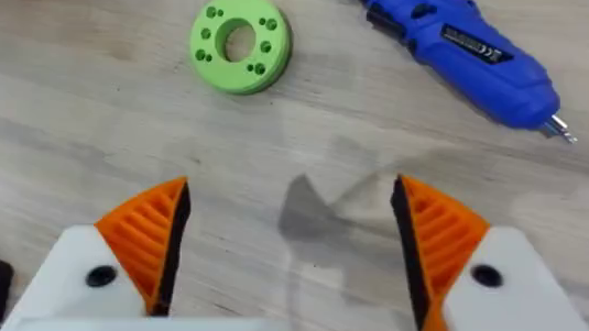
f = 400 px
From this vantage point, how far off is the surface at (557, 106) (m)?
0.279m.

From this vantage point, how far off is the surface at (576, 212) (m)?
0.308m.

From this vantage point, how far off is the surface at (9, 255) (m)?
0.430m.

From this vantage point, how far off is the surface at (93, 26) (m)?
0.403m.

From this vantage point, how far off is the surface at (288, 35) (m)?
0.353m.

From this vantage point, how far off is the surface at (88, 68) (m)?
0.405m.

